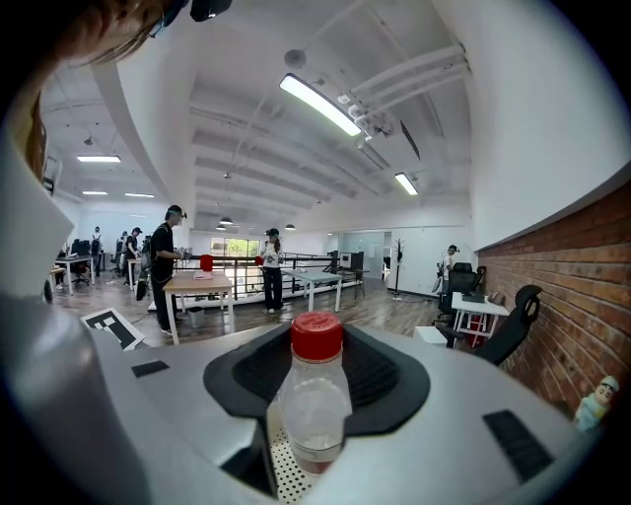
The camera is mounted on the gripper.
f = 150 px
(1) Would you say the spot at pixel (234,136) or the spot at pixel (334,293) is farther from the camera? Return JSON.
Solution: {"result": "spot at pixel (334,293)"}
(2) Am I right that the spot at pixel (298,296) is closer to the camera than the spot at pixel (294,128), or not? Return JSON.
Solution: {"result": false}
(3) Measure the straight-line distance from the spot at pixel (298,296) to the spot at pixel (234,136). Give it in metres. Return JSON.
Solution: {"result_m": 4.2}
(4) How far is the spot at pixel (242,180) from where the picture was taken? Give it in metres. Return JSON.
Solution: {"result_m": 4.6}
(5) Which sits further from the lens, the spot at pixel (343,147) or the spot at pixel (412,236)? Return JSON.
Solution: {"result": "spot at pixel (412,236)"}
(6) Give an estimate of the distance between the spot at pixel (242,180) and the spot at pixel (412,236). Give it in metres. Return JSON.
Solution: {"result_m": 6.0}
(7) Please estimate how far the spot at pixel (334,293) lies from the spot at pixel (343,147). Give it in metres. Return JSON.
Solution: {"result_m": 3.9}
